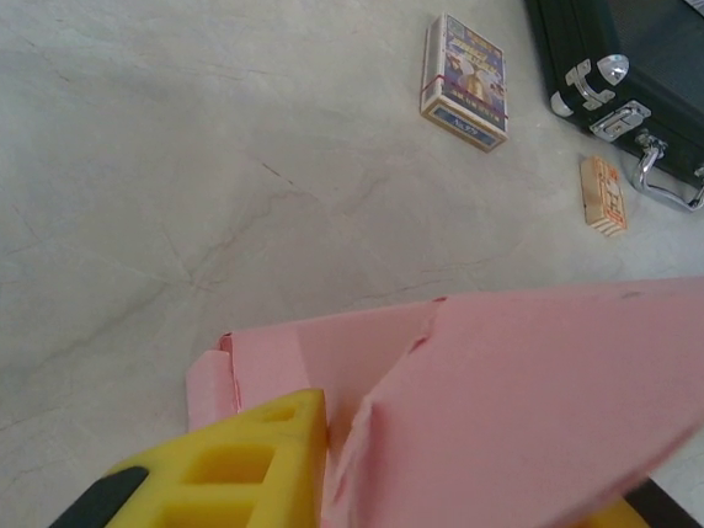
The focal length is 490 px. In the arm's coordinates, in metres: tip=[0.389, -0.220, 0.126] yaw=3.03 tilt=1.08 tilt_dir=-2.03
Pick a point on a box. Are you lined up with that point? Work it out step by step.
Box: pixel (464, 78)
Spot straight below the gripper: (208, 460)
Offset right in the picture: about 0.122 m
Offset up in the picture: about 0.230 m
Picture right, in the arm's axes = (cos(yaw), sin(yaw)) = (cos(3.03), sin(3.03)) = (-0.994, 0.111)
Picture up, in the arm's axes = (-sin(yaw), cos(yaw)) = (-0.111, -0.994)
Move = offset right * picture right + offset up * picture up = 0.122 * (-0.994, 0.111) + 0.230 * (-0.111, -0.994) = (-0.147, -0.215) m
Target = tip + move = (0.389, -0.220) + (-0.147, -0.215) = (0.242, -0.435) m
Length of the move = sqrt((-0.147)^2 + (-0.215)^2) = 0.260 m
Lined up (within 0.02 m)? 0.260 >= 0.02, so no
